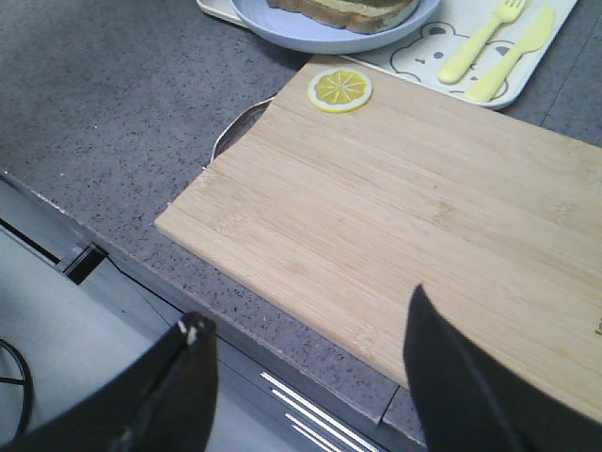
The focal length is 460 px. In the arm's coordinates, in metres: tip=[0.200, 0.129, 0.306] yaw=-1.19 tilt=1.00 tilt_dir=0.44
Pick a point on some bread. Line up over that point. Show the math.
Bread: pixel (362, 16)
Spot straight below the gripper: below the image
Error right in the image ~ 0.047 m
Error up in the image ~ 0.383 m
Image right, in the arm's axes = (cos(yaw), sin(yaw)) = (cos(-1.19), sin(-1.19)) = (0.372, -0.928)
Image up, in the arm's axes = (-sin(yaw), cos(yaw)) = (0.928, 0.372)
Move = error right * image right + error up * image up = 0.047 * (0.372, -0.928) + 0.383 * (0.928, 0.372) = (0.373, 0.099) m
Target = tip + move = (0.200, 0.129) + (0.373, 0.099) = (0.573, 0.228) m
Distance to move = sqrt(0.373**2 + 0.099**2) = 0.386 m
Already lined up (within 0.02 m)? 0.386 >= 0.02, so no
